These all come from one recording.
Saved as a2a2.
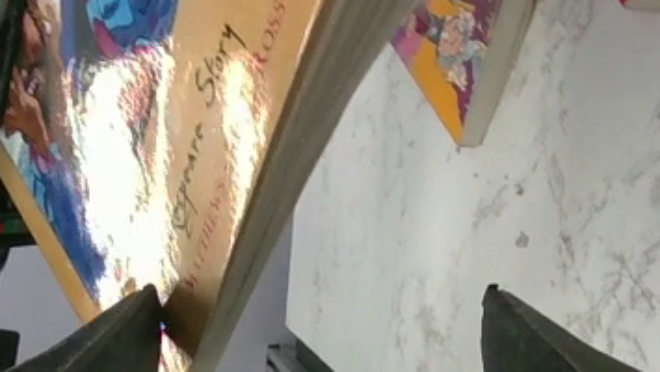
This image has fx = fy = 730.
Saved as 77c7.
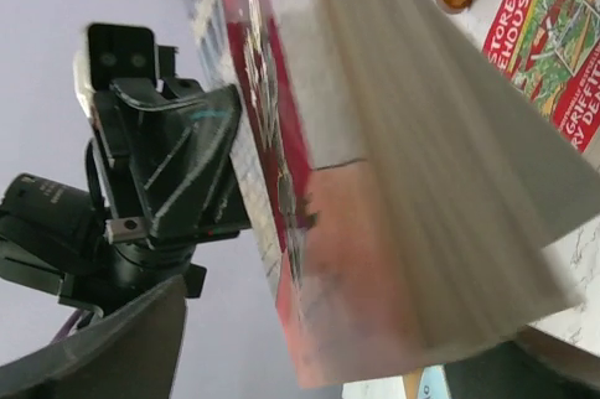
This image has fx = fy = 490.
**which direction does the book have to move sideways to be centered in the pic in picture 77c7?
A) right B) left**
B)

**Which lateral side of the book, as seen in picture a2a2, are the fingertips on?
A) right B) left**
B)

